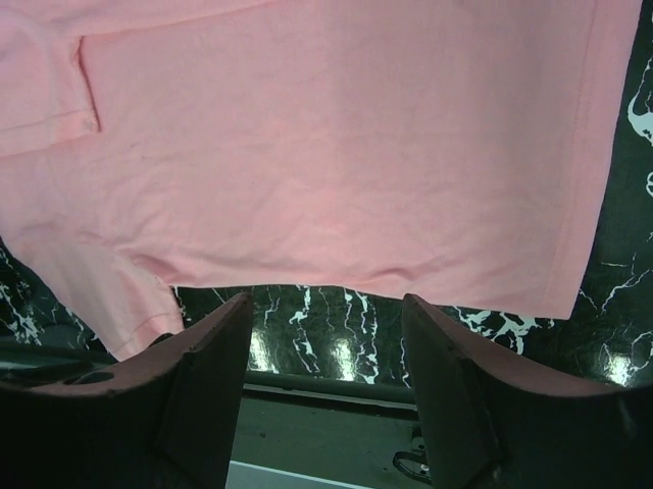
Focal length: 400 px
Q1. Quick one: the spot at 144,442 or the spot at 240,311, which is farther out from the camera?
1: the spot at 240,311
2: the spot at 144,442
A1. 1

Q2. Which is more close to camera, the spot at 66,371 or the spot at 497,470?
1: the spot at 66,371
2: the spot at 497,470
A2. 2

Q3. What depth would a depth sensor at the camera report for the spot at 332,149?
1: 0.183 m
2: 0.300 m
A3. 2

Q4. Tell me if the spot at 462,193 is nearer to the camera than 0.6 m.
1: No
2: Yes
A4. 2

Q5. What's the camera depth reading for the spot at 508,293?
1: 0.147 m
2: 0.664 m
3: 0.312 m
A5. 3

